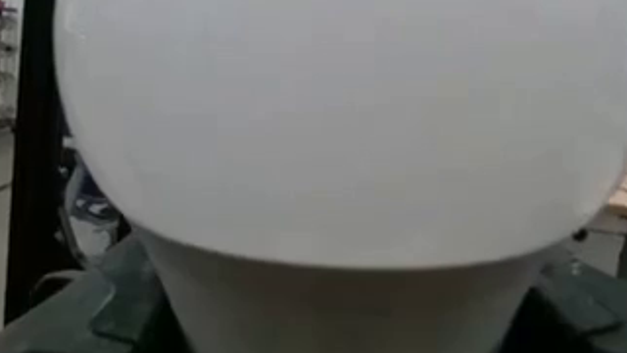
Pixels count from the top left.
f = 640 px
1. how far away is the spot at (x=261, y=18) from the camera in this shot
0.052 m
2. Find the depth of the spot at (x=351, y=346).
0.060 m
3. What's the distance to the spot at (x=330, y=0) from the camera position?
0.052 m
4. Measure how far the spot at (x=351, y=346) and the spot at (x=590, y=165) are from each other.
0.026 m
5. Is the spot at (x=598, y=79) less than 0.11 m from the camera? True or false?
True
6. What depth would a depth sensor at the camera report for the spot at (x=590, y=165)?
0.057 m
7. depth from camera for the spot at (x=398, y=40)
0.052 m
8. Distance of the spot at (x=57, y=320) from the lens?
0.061 m
